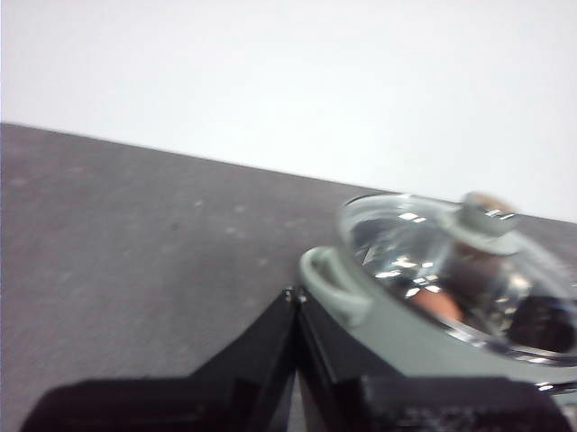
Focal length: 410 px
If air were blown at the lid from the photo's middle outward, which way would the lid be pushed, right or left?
right
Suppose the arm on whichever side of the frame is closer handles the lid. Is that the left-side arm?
no
